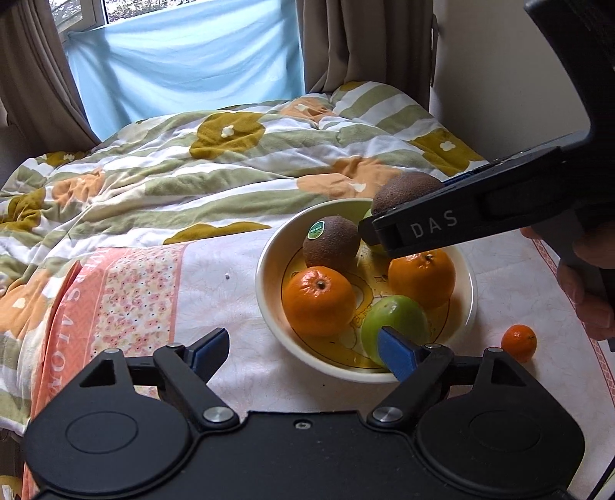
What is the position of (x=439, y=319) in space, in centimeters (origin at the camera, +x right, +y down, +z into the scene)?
(12.2, 4.7, 23.4)

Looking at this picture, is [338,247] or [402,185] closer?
[402,185]

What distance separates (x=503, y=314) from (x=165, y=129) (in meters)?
1.123

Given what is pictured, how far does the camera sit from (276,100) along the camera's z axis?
109.7 centimetres

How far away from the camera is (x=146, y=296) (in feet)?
0.909

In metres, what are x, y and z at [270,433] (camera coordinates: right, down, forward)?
(-0.007, 0.037, 0.056)

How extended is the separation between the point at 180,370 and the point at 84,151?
5.184 ft

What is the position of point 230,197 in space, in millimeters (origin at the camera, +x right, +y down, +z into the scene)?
(-170, -164, 646)

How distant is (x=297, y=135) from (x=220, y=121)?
305 millimetres

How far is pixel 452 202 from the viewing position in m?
0.090

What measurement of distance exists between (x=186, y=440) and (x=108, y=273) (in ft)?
1.091

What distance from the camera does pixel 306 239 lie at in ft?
0.862

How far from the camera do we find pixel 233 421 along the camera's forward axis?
2.34 inches

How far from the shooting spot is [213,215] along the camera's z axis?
628mm

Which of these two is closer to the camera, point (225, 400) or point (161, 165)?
point (225, 400)

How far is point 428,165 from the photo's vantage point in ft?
2.251

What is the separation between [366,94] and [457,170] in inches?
19.11

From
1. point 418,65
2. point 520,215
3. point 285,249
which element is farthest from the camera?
point 418,65

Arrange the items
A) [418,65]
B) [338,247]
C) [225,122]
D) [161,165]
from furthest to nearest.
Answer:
[418,65] → [225,122] → [161,165] → [338,247]

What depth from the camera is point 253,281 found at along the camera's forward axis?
0.928 feet

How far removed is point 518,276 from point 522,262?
0.095ft

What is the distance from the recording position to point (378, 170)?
0.673 m

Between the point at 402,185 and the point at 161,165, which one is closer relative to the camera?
the point at 402,185
